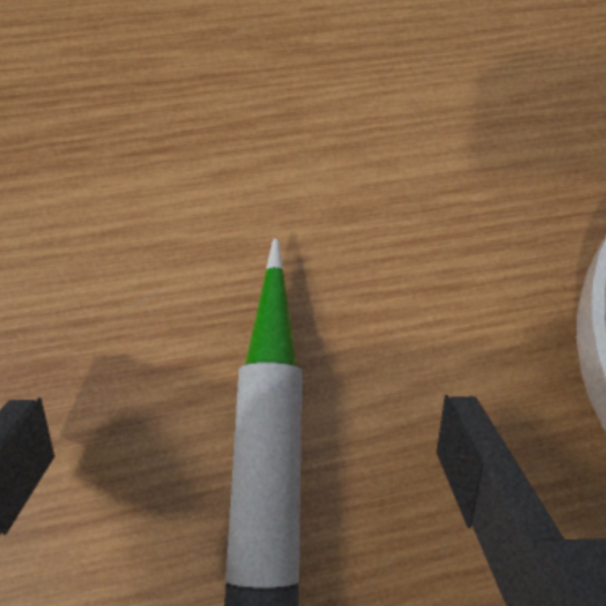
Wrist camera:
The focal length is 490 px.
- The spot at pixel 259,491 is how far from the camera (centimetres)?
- Its depth is about 11.9cm.
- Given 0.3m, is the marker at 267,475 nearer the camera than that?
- yep
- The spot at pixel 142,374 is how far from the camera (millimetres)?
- Approximately 145mm.
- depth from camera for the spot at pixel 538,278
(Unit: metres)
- 0.164m.
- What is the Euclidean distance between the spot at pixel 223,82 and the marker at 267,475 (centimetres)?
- Roughly 14.4cm in a straight line.
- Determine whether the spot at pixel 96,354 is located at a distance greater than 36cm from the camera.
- nope
